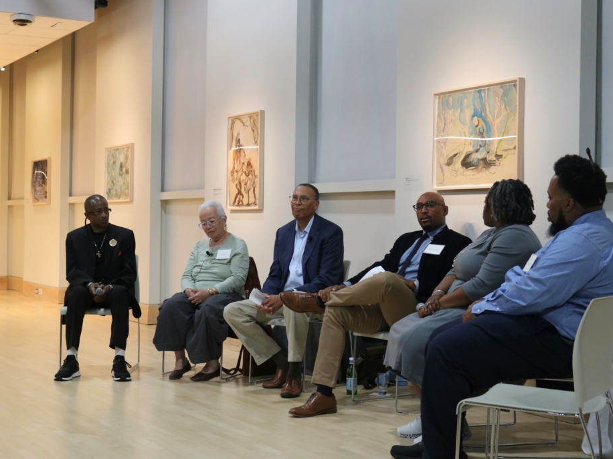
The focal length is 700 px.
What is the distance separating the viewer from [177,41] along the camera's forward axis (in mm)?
8547

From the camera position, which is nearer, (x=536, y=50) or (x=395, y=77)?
(x=536, y=50)

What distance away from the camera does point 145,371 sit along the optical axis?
571 centimetres

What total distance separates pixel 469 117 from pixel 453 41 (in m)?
0.60

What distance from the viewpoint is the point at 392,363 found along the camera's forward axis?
12.6 feet

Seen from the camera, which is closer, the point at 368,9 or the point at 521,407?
the point at 521,407

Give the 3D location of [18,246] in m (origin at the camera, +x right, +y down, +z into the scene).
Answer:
(-5.30, 0.31, 12.96)

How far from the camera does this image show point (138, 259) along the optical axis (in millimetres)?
8957

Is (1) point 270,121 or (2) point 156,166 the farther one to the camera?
(2) point 156,166

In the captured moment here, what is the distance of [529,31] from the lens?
14.5ft

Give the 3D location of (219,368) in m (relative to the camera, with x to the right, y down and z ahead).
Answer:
(-0.67, 1.08, 5.42)

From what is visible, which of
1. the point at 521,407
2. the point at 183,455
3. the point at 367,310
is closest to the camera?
the point at 521,407

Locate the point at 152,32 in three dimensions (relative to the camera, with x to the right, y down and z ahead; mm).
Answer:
(-1881, -2419, 8600)

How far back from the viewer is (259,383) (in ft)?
17.4

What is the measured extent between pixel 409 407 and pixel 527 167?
67.9 inches

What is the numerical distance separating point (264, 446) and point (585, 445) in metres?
1.59

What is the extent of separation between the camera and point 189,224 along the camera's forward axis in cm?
832

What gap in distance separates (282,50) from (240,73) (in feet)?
2.38

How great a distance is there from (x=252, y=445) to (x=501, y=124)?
2.57 m

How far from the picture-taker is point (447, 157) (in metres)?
4.92

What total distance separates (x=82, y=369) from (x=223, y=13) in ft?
12.6

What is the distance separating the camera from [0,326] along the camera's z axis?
27.2 ft

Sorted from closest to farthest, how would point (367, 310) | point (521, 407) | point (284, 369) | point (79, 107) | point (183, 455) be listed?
point (521, 407) < point (183, 455) < point (367, 310) < point (284, 369) < point (79, 107)
